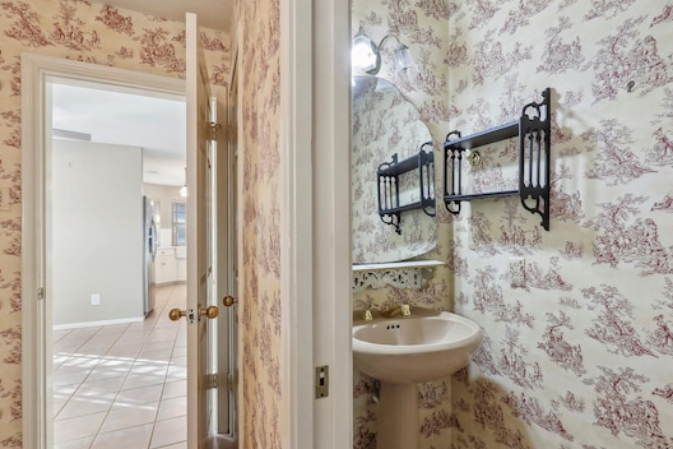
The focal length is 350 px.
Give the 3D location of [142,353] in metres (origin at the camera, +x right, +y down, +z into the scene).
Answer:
(-1.95, 1.32, 3.64)

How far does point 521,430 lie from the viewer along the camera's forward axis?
4.66ft

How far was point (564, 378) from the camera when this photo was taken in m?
1.27

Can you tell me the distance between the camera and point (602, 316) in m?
1.16

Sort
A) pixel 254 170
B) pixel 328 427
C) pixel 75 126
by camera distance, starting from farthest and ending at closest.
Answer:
1. pixel 75 126
2. pixel 254 170
3. pixel 328 427

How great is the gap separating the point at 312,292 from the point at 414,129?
1.38 meters

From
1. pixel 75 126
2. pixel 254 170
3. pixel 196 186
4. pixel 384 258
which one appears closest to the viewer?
pixel 254 170

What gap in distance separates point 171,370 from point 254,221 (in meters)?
2.74

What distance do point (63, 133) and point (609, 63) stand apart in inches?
207

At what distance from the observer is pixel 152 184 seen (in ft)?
28.8

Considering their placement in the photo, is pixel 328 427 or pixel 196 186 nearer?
pixel 328 427

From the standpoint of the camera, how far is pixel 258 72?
1042 mm

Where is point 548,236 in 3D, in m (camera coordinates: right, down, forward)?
(0.85, 0.05, 1.36)

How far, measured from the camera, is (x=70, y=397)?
2665 millimetres

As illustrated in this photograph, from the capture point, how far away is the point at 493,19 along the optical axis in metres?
1.62

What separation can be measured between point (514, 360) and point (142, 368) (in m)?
3.18

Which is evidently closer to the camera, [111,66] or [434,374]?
[434,374]

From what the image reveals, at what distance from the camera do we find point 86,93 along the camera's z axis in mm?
3255

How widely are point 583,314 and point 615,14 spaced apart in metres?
1.03

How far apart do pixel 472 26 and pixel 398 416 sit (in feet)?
6.09

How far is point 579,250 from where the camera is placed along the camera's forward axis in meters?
1.24

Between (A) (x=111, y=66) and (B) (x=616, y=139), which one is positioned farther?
(A) (x=111, y=66)

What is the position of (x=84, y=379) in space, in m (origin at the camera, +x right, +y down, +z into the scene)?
(-2.08, 1.29, 3.00)
